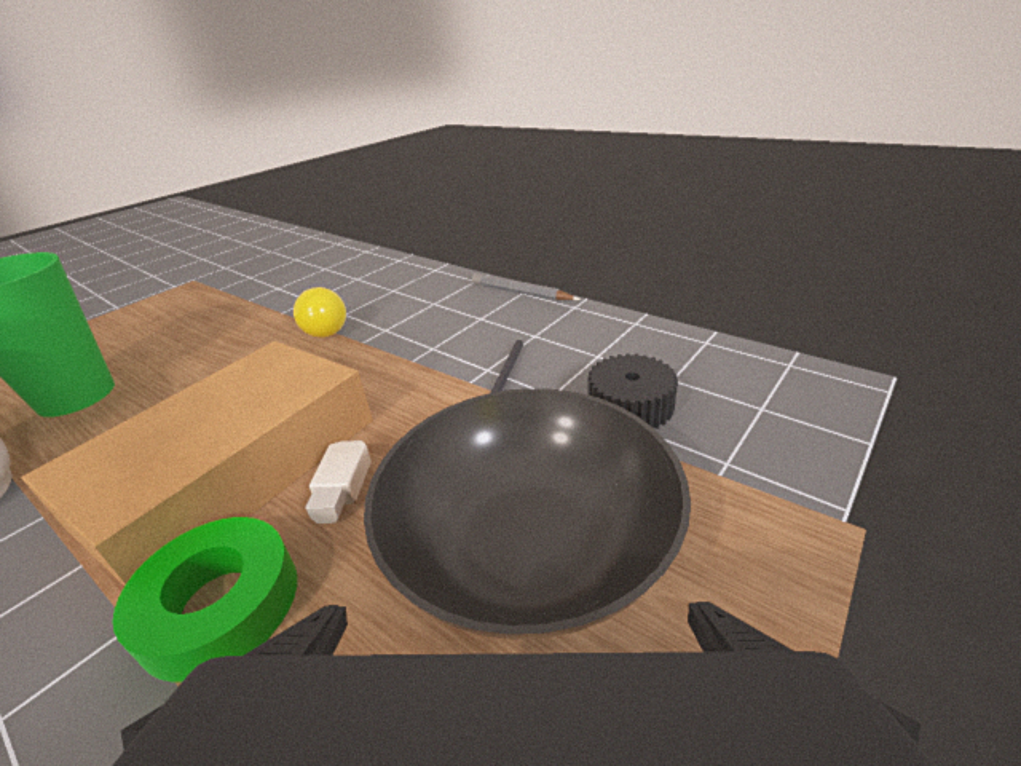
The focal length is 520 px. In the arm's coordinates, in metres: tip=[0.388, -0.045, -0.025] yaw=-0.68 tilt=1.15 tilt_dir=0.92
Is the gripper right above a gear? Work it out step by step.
Gear: at (637, 386)
Going straight down, the gripper lands at: (532, 738)
Gap right in the picture ~ 0.068 m
Gap up in the picture ~ 0.168 m
Picture right, in the arm's axes = (cos(yaw), sin(yaw)) = (cos(-0.68), sin(-0.68)) = (0.778, -0.629)
Picture up, in the arm's axes = (-sin(yaw), cos(yaw)) = (0.629, 0.778)
Move = gap right * picture right + gap up * picture up = 0.068 * (0.778, -0.629) + 0.168 * (0.629, 0.778) = (0.159, 0.088) m
Target = tip + move = (0.388, -0.045) + (0.159, 0.088) = (0.547, 0.043) m
Length of the move = sqrt(0.159**2 + 0.088**2) = 0.182 m
Lined up (within 0.02 m)? 0.182 >= 0.02, so no
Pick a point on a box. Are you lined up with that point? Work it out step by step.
Box: at (201, 454)
Going straight down, the gripper lands at: (532, 738)
Gap right in the picture ~ -0.154 m
Gap up in the picture ~ 0.112 m
Picture right, in the arm's axes = (cos(yaw), sin(yaw)) = (cos(-0.68), sin(-0.68)) = (0.778, -0.629)
Picture up, in the arm's axes = (-sin(yaw), cos(yaw)) = (0.629, 0.778)
Move = gap right * picture right + gap up * picture up = -0.154 * (0.778, -0.629) + 0.112 * (0.629, 0.778) = (-0.049, 0.184) m
Target = tip + move = (0.388, -0.045) + (-0.049, 0.184) = (0.339, 0.139) m
Length of the move = sqrt((-0.049)**2 + 0.184**2) = 0.190 m
Lined up (within 0.02 m)? 0.190 >= 0.02, so no
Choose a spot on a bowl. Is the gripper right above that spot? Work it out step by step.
Bowl: at (527, 513)
Going straight down, the gripper lands at: (532, 738)
Gap right in the picture ~ 0.001 m
Gap up in the picture ~ 0.094 m
Picture right, in the arm's axes = (cos(yaw), sin(yaw)) = (cos(-0.68), sin(-0.68)) = (0.778, -0.629)
Picture up, in the arm's axes = (-sin(yaw), cos(yaw)) = (0.629, 0.778)
Move = gap right * picture right + gap up * picture up = 0.001 * (0.778, -0.629) + 0.094 * (0.629, 0.778) = (0.060, 0.073) m
Target = tip + move = (0.388, -0.045) + (0.060, 0.073) = (0.448, 0.028) m
Length of the move = sqrt(0.060**2 + 0.073**2) = 0.094 m
Lined up (within 0.02 m)? 0.094 >= 0.02, so no
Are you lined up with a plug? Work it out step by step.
Plug: at (337, 481)
Going straight down, the gripper lands at: (532, 738)
Gap right in the picture ~ -0.094 m
Gap up in the picture ~ 0.113 m
Picture right, in the arm's axes = (cos(yaw), sin(yaw)) = (cos(-0.68), sin(-0.68)) = (0.778, -0.629)
Picture up, in the arm's axes = (-sin(yaw), cos(yaw)) = (0.629, 0.778)
Move = gap right * picture right + gap up * picture up = -0.094 * (0.778, -0.629) + 0.113 * (0.629, 0.778) = (-0.002, 0.147) m
Target = tip + move = (0.388, -0.045) + (-0.002, 0.147) = (0.386, 0.102) m
Length of the move = sqrt((-0.002)**2 + 0.147**2) = 0.147 m
Lined up (within 0.02 m)? 0.147 >= 0.02, so no
